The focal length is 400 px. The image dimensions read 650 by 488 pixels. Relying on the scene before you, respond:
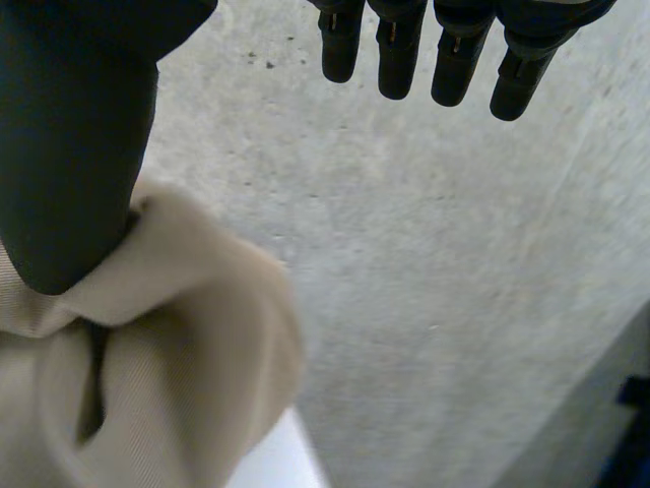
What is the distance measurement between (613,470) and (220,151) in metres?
1.301

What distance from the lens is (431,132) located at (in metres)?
0.576

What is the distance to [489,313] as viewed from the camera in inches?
29.04

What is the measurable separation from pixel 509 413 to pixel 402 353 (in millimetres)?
360

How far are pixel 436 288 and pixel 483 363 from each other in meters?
0.229

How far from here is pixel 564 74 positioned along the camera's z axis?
0.622 m

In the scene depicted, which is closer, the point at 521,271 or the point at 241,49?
the point at 241,49

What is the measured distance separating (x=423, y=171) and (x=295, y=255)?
226 millimetres

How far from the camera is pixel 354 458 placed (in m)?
0.745

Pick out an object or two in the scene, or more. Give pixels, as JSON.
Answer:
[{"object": "beige cloth", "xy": [173, 336]}]

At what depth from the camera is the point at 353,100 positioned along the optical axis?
523mm

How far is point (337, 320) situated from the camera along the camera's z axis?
62.7cm

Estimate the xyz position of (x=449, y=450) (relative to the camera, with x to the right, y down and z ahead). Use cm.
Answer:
(26.9, 44.1, 83.5)

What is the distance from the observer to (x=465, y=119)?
23.19 inches

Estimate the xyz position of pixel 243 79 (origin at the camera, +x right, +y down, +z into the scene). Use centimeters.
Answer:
(-9.2, -18.9, 47.0)

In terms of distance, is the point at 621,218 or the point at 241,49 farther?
the point at 621,218

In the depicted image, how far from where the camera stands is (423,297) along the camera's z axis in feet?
2.200

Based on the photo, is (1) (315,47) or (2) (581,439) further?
(2) (581,439)
